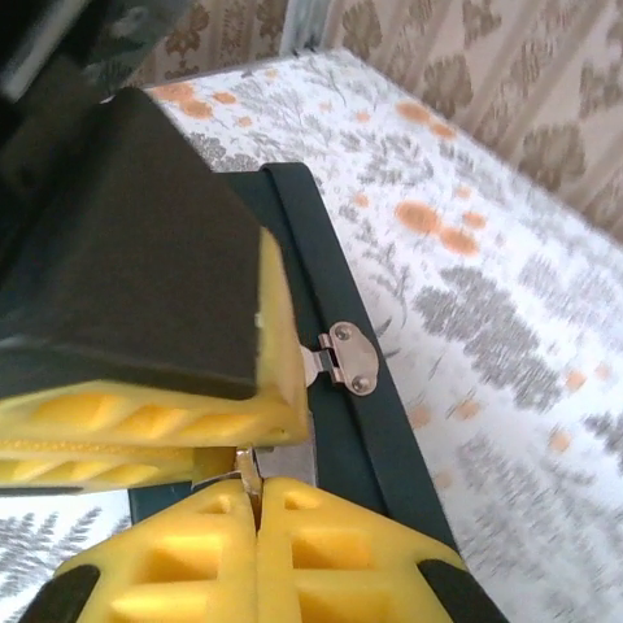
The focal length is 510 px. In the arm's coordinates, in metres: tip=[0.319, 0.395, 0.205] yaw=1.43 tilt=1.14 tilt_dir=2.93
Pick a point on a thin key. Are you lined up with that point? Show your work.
Thin key: at (247, 467)
Going straight down, the gripper lands: below the picture
Offset right in the picture ~ -0.003 m
Offset up in the picture ~ 0.005 m
Picture right, in the arm's axes = (cos(yaw), sin(yaw)) = (cos(1.43), sin(1.43)) = (0.140, 0.990)
Picture up, in the arm's axes = (-sin(yaw), cos(yaw)) = (-0.990, 0.140)
Move = offset right * picture right + offset up * picture up = -0.003 * (0.140, 0.990) + 0.005 * (-0.990, 0.140) = (-0.005, -0.002) m
Target = tip + move = (0.319, 0.395) + (-0.005, -0.002) = (0.314, 0.393) m
Distance to move = sqrt((-0.005)**2 + (-0.002)**2) = 0.005 m
Lined up (within 0.02 m)? 0.005 < 0.02, so yes
